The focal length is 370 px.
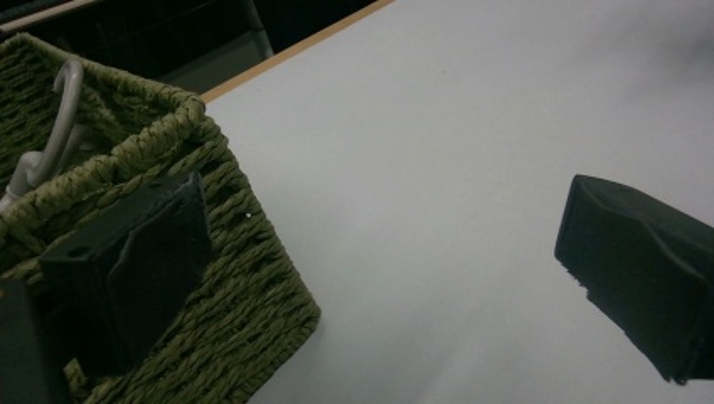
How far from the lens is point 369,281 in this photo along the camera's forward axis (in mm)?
189

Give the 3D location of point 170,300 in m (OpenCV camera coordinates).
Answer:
(-0.037, 0.020, 0.073)

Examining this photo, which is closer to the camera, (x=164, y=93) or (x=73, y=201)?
(x=73, y=201)

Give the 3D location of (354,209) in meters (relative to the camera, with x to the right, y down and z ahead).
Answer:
(-0.001, 0.005, 0.233)

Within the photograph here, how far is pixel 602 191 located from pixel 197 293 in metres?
0.12

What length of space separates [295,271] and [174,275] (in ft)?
0.27

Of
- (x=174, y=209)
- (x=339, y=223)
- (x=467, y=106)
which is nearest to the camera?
(x=174, y=209)

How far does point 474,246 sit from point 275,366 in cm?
11.3

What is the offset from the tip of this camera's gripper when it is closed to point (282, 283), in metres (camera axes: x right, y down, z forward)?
(-0.041, 0.027, 0.037)

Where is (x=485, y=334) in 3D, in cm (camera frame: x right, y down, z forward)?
(5.6, 5.7, 15.6)

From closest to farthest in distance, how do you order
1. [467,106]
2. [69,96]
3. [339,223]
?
[69,96], [339,223], [467,106]

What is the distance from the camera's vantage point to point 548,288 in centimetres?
16.5

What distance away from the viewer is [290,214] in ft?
0.80

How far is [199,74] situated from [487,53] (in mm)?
1639

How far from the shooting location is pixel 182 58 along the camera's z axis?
5.431 ft

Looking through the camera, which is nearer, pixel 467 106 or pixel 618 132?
pixel 618 132

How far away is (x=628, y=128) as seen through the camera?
9.17 inches

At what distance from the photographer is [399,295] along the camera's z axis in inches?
7.04

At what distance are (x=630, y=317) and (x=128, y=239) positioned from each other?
92mm

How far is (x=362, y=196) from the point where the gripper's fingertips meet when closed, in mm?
130

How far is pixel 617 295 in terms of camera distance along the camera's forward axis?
70mm

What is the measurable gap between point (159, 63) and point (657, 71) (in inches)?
70.32

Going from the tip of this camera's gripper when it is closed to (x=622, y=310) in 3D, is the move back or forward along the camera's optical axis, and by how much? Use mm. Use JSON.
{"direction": "back", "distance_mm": 44}

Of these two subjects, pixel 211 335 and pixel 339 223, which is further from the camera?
pixel 339 223

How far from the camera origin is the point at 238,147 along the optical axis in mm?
333

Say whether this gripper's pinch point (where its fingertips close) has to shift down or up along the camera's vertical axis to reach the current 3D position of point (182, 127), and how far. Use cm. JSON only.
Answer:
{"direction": "up", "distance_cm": 2.7}

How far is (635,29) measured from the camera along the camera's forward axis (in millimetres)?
340
